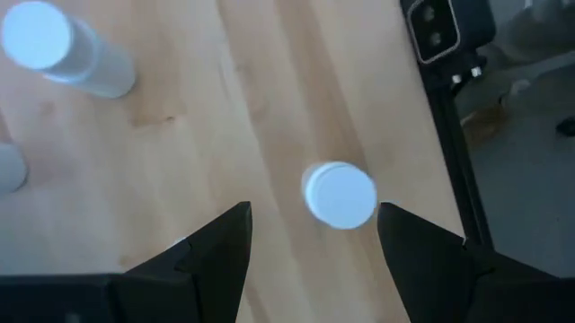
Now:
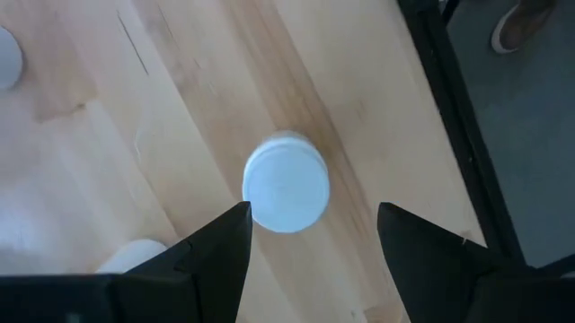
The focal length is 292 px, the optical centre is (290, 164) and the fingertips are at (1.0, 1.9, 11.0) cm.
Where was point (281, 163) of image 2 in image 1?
[341, 179]
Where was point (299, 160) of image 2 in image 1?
[355, 177]
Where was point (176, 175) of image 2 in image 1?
[234, 183]
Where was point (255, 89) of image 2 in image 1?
[308, 124]
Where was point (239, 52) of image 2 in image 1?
[301, 96]
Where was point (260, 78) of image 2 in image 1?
[314, 117]
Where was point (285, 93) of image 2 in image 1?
[331, 131]
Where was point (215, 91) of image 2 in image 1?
[278, 122]
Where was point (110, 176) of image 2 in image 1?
[181, 178]
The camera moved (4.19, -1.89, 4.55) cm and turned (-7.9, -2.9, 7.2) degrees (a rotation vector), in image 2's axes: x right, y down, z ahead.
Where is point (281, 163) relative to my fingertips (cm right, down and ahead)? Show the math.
In image 1: (341, 179)
Lens distortion: small
Corrected for the turn = (341, 179) rotated by (7.9, 2.9, -7.2) degrees = (356, 131)
Disparity in x = 356 - 281 = 75 px
Pixels from centre = 356 - 290 = 66 px
Depth = (focal length * move right - pixels from centre * move ahead) / disparity = (292 * 4.19 - 66 * 4.55) / 75 = (1223.48 - 300.3) / 75 = 923.18 / 75 = 12.3 cm
Right of the camera = (x - centre x) * depth / focal length = (281 - 290) * 12.3 / 292 = -0.4 cm
Down from the camera = (y - centre y) * depth / focal length = (163 - 164) * 12.3 / 292 = 0.0 cm
From the fingertips = (right, down, depth) - fingertips = (-0.4, 0.0, 12.3) - (1.0, 1.9, 11.0) = (-1.4, -1.9, 1.3) cm
Is that point where the fingertips would close? no
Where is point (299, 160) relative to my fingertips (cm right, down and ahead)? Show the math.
In image 1: (355, 177)
Lens distortion: small
Corrected for the turn = (355, 177) rotated by (7.9, 2.9, -7.2) degrees = (370, 127)
Disparity in x = 370 - 299 = 71 px
Pixels from centre = 370 - 290 = 80 px
Depth = (focal length * move right - pixels from centre * move ahead) / disparity = (292 * 4.19 - 80 * 4.55) / 71 = (1223.48 - 364) / 71 = 859.48 / 71 = 12.1 cm
Right of the camera = (x - centre x) * depth / focal length = (299 - 290) * 12.1 / 292 = 0.4 cm
Down from the camera = (y - centre y) * depth / focal length = (160 - 164) * 12.1 / 292 = -0.2 cm
From the fingertips = (right, down, depth) - fingertips = (0.4, -0.2, 12.1) - (1.0, 1.9, 11.0) = (-0.6, -2.1, 1.1) cm
Is that point where the fingertips would close? no
